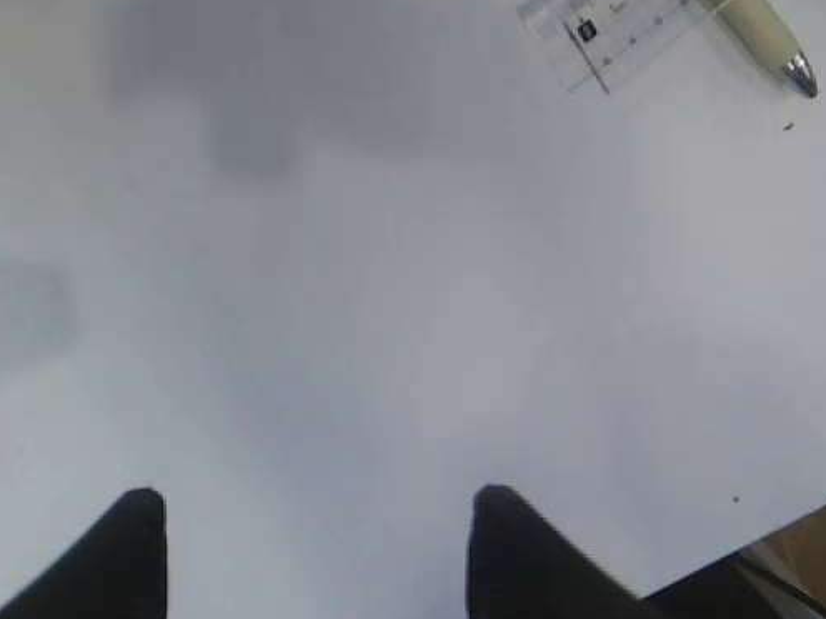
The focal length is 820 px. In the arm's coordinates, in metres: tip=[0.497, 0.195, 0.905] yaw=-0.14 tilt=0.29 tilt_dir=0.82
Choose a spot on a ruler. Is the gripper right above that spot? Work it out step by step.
Ruler: at (608, 15)
Where the gripper would land: (240, 378)
Error right in the image ≈ 0.113 m
Error up in the image ≈ 0.110 m
Image right, in the arm's axes = (cos(yaw), sin(yaw)) = (cos(-0.14), sin(-0.14)) = (0.990, -0.140)
Image up, in the arm's axes = (-sin(yaw), cos(yaw)) = (0.140, 0.990)
Move = error right * image right + error up * image up = 0.113 * (0.990, -0.140) + 0.110 * (0.140, 0.990) = (0.127, 0.093) m
Target = tip + move = (0.497, 0.195) + (0.127, 0.093) = (0.624, 0.288) m
Distance to move = sqrt(0.127^2 + 0.093^2) = 0.157 m
Lined up (within 0.02 m)? 0.157 >= 0.02, so no
